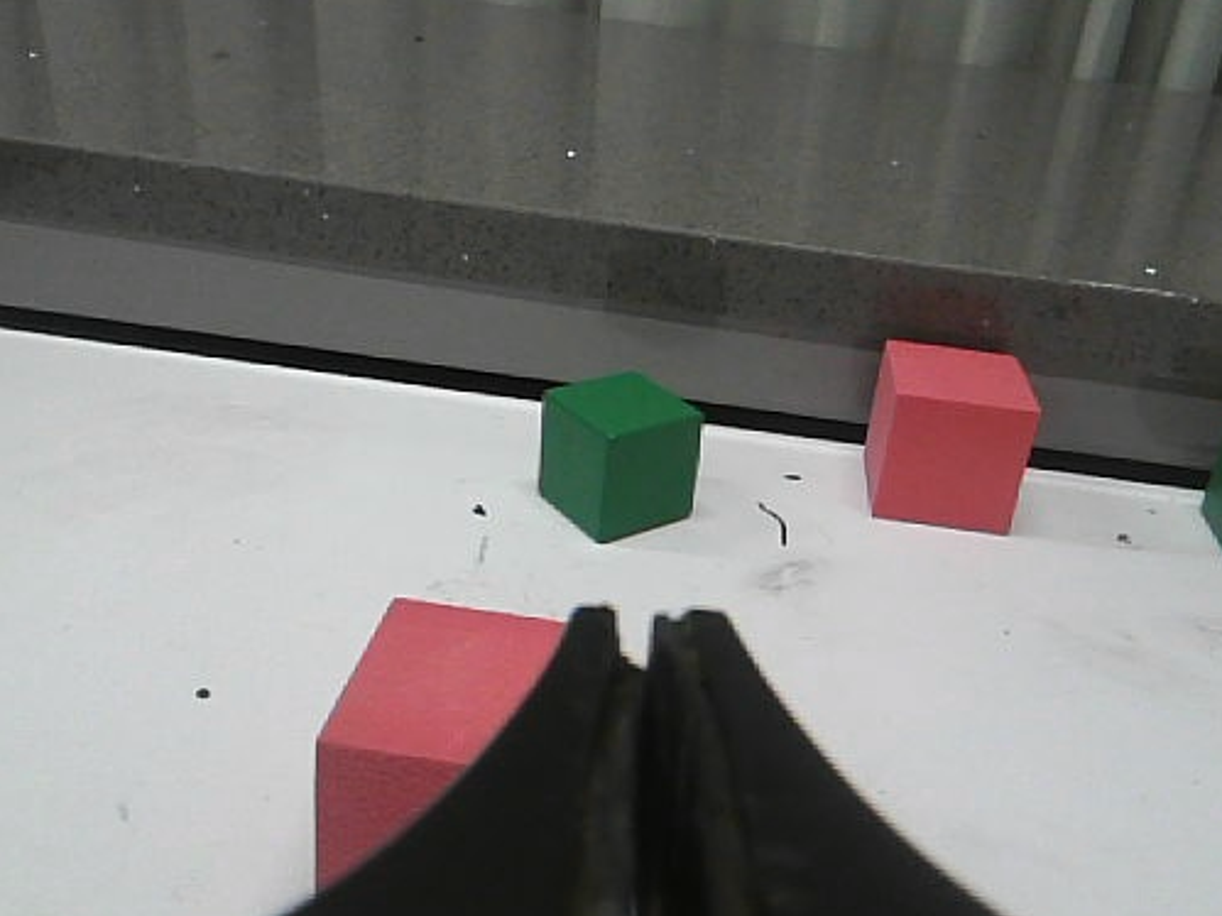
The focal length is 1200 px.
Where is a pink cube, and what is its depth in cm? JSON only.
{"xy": [429, 733], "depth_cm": 28.9}
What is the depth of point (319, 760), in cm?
28.6
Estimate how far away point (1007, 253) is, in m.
0.577
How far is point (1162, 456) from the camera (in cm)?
58.2
